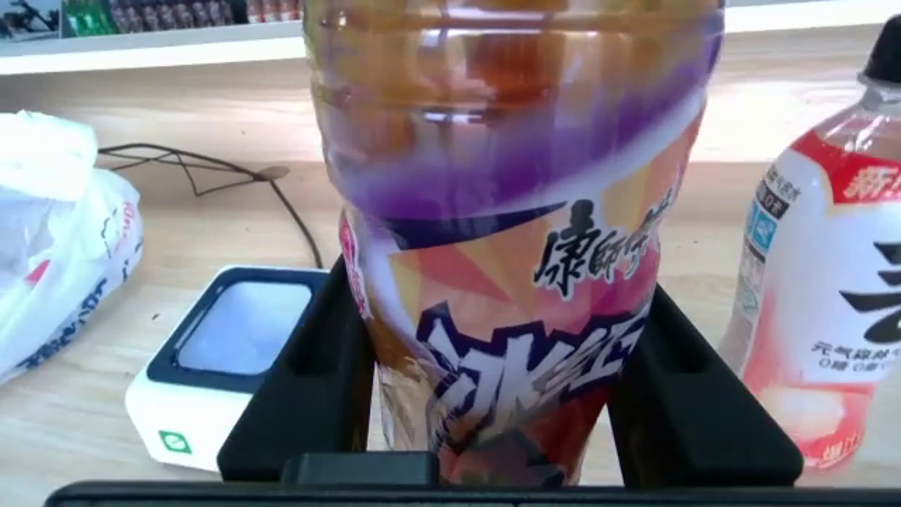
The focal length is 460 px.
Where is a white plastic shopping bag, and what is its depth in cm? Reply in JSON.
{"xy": [71, 218], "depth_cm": 37.3}
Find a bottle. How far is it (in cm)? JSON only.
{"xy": [811, 340], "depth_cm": 16.7}
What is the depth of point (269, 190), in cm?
56.7
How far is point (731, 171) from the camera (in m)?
0.47
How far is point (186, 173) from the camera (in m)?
0.60
